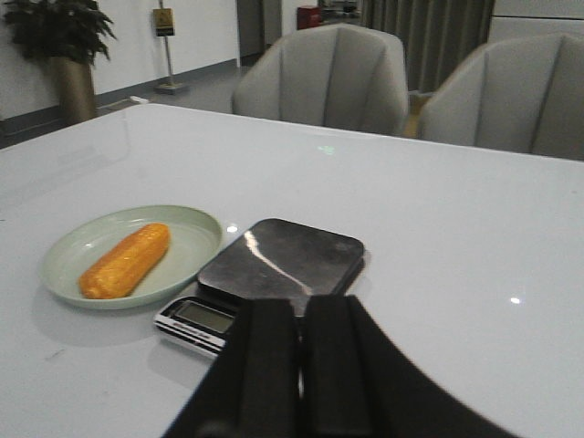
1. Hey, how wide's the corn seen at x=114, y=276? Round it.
approx. 0.04 m
